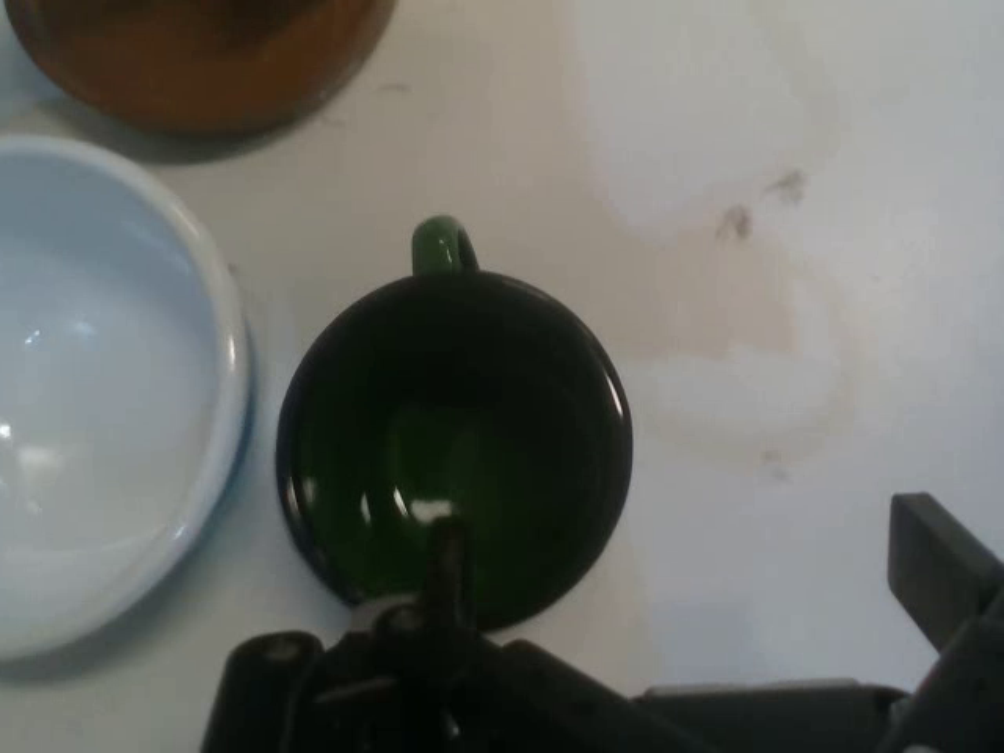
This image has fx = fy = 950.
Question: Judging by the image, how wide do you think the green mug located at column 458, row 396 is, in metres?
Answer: 0.086 m.

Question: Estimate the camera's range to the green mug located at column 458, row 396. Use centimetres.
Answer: 25.7 cm.

